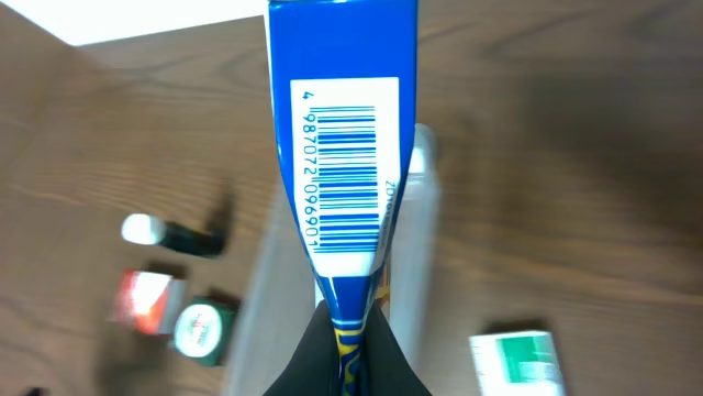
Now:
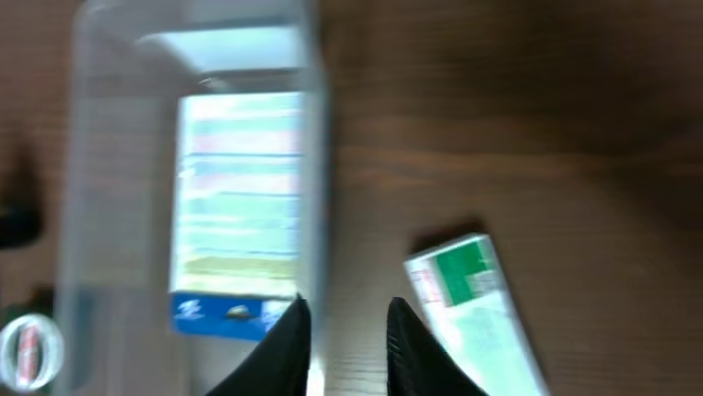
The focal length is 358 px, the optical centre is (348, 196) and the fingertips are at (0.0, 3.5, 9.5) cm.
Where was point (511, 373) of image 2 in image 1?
out of view
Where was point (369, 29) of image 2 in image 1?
[474, 158]
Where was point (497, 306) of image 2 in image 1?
[546, 395]
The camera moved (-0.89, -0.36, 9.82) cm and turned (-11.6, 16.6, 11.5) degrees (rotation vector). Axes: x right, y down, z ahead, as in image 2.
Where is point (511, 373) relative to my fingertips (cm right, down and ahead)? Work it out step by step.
Match in image 1: out of view, so can't triangulate
Depth by eye ≈ 22.0 cm
Right of the camera ≈ 10.2 cm
Down from the camera ≈ 11.0 cm
Offset = (right, down, depth) - fingertips = (10.2, 11.0, 22.0) - (0.0, 3.5, 9.5) = (10.2, 7.5, 12.5) cm
If I closed now, would that point be between the fingertips? no
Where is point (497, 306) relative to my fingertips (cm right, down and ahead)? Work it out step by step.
Match in image 1: (546, 395)
Lens distortion: small
Corrected for the turn = (546, 395) rotated by (11.6, -16.6, -11.5) degrees = (440, 267)
Shift in x = 440 - 497 = -57 px
Pixels from centre = 440 - 348 = 92 px
Depth = (focal length * move right - pixels from centre * move ahead) / shift = (358 * (-0.89) - 92 * 9.82) / (-57) = (-318.62 - 903.44) / (-57) = -1222.06 / (-57) = 21.4 cm
Right of the camera = (x - centre x) * depth / focal length = (497 - 348) * 21.4 / 358 = 8.9 cm
Down from the camera = (y - centre y) * depth / focal length = (306 - 196) * 21.4 / 358 = 6.6 cm
Offset = (right, down, depth) - fingertips = (8.9, 6.6, 21.4) - (0.0, 3.5, 9.5) = (8.9, 3.1, 11.9) cm
If I closed now, would that point be between the fingertips? no
